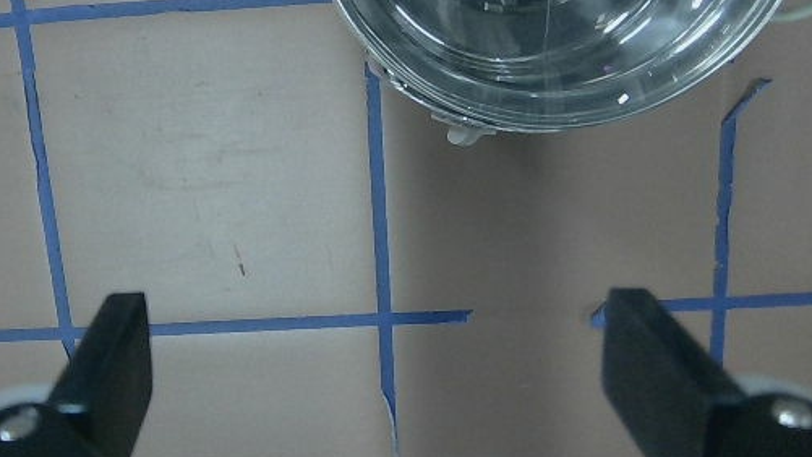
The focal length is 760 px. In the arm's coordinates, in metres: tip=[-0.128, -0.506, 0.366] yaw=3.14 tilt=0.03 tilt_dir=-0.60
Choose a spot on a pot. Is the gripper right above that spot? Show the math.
Pot: pixel (438, 88)
Spot straight below the gripper: (364, 81)
Offset right in the picture ~ 0.037 m
Offset up in the picture ~ 0.013 m
Picture right, in the arm's axes = (cos(yaw), sin(yaw)) = (cos(3.14), sin(3.14)) = (-1.000, 0.002)
Picture up, in the arm's axes = (-sin(yaw), cos(yaw)) = (-0.002, -1.000)
Move = offset right * picture right + offset up * picture up = 0.037 * (-1.000, 0.002) + 0.013 * (-0.002, -1.000) = (-0.037, -0.013) m
Target = tip + move = (-0.128, -0.506) + (-0.037, -0.013) = (-0.165, -0.519) m
Length of the move = sqrt((-0.037)**2 + (-0.013)**2) = 0.039 m
Lined up (within 0.02 m)? 0.039 >= 0.02, so no
